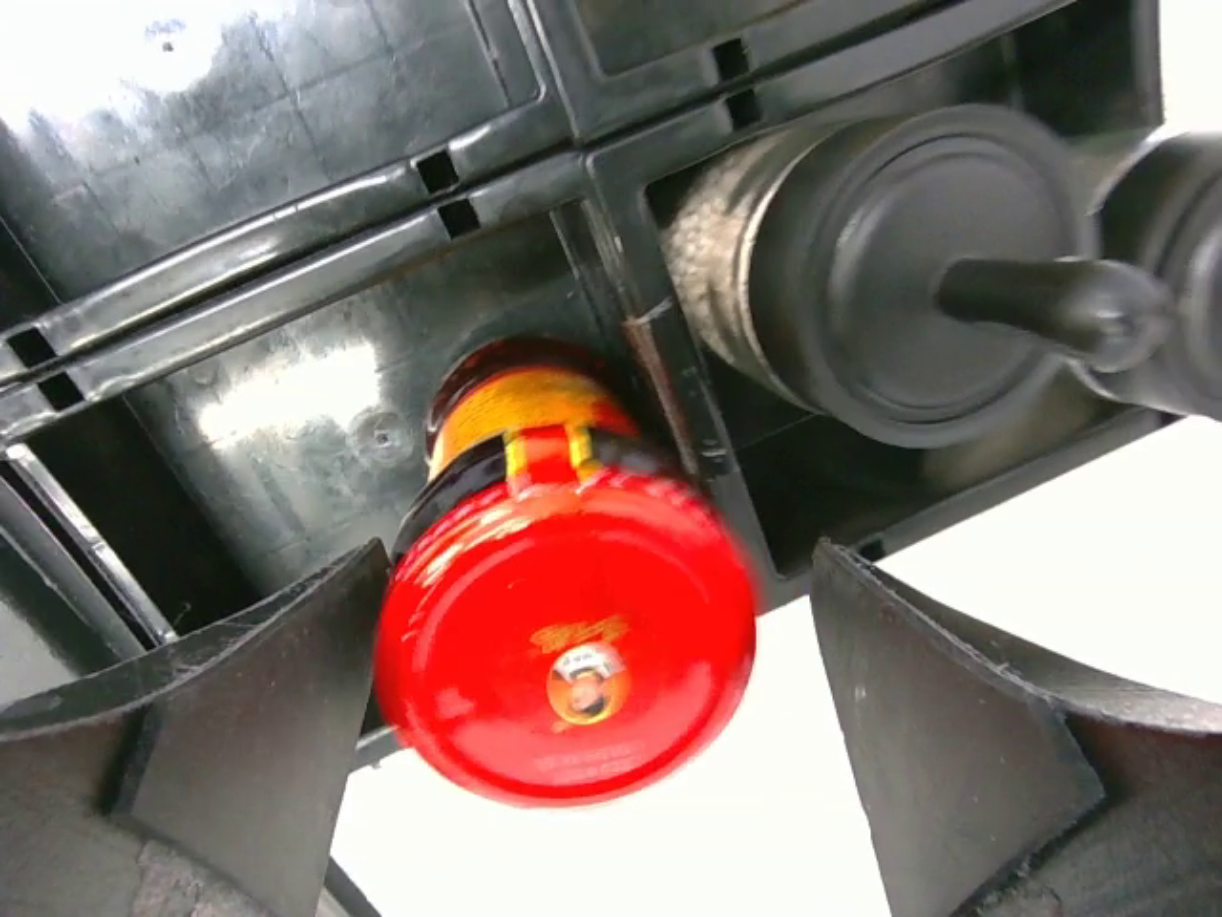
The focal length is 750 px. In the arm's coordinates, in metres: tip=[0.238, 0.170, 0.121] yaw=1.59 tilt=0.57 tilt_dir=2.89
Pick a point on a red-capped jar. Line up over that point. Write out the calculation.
Red-capped jar: pixel (566, 631)
Going straight down, the gripper lands at: (597, 564)
Offset right in the image ~ -0.009 m
Offset up in the image ~ 0.001 m
Image right, in the arm's axes = (cos(yaw), sin(yaw)) = (cos(1.59), sin(1.59)) = (-0.019, 1.000)
Image up, in the arm's axes = (-sin(yaw), cos(yaw)) = (-1.000, -0.019)
Move = offset right * image right + offset up * image up = -0.009 * (-0.019, 1.000) + 0.001 * (-1.000, -0.019) = (-0.001, -0.009) m
New position = tip + move = (0.238, 0.170) + (-0.001, -0.009) = (0.237, 0.161) m
Length of the move = sqrt((-0.001)**2 + (-0.009)**2) = 0.009 m
Lined up before the move (within 0.02 m)? 0.009 < 0.02, so yes
